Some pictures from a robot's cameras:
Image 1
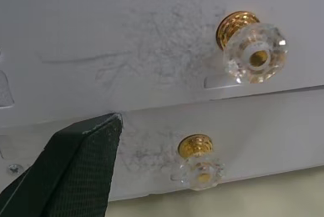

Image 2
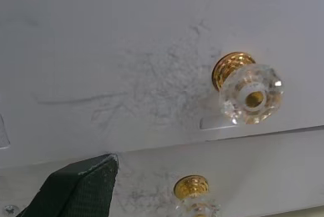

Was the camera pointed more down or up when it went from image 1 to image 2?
Up
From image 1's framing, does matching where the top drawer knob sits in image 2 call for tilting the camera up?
Yes
